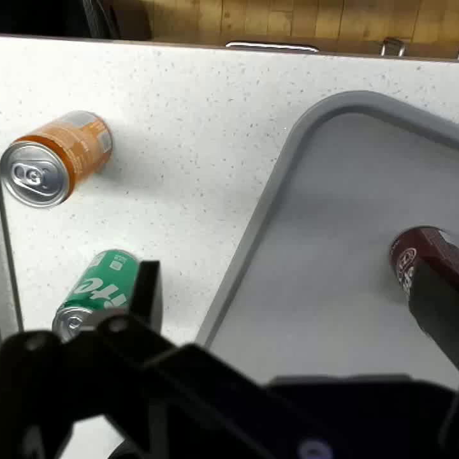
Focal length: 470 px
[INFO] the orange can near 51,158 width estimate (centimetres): 5.0
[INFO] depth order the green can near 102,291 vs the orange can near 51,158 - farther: green can
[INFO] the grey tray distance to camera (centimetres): 40.7
